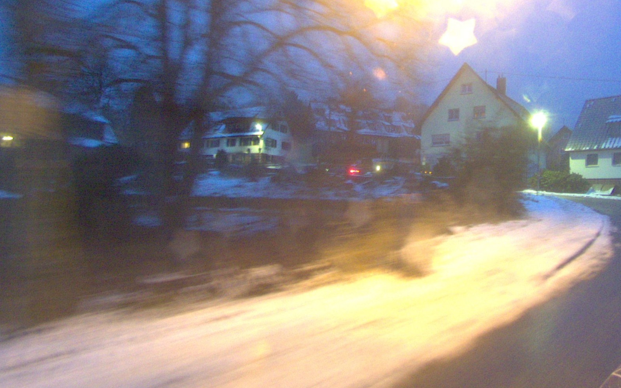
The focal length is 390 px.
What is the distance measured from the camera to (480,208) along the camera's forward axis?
438 inches

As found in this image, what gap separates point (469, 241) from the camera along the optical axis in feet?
25.8

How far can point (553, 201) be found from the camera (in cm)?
1865

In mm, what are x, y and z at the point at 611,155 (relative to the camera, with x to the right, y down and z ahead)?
(25918, -3196, 33344)

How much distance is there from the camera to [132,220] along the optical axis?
15.8 m

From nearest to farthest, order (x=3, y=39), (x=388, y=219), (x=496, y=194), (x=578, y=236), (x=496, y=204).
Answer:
(x=3, y=39) < (x=388, y=219) < (x=578, y=236) < (x=496, y=194) < (x=496, y=204)

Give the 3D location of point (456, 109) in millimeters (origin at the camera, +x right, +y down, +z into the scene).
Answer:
(16586, -9301, 43901)

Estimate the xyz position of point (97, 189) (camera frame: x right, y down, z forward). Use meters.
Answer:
(-8.02, -0.18, 14.69)

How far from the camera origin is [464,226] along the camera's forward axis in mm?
9472

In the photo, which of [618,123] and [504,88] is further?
[504,88]

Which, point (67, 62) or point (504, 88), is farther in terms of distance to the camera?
point (504, 88)

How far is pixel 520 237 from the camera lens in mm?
8929

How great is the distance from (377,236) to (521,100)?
136 ft

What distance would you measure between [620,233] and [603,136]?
2961 centimetres

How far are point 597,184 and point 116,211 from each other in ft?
123

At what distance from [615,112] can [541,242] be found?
1373 inches

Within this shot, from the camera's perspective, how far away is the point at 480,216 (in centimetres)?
1083

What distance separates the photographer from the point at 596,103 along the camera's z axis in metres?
37.5

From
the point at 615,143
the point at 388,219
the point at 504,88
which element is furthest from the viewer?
the point at 504,88

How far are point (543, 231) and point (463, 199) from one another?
8.09 feet

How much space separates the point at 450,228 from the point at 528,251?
6.71 feet

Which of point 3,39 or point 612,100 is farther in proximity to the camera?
point 612,100

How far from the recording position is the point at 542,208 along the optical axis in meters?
15.3
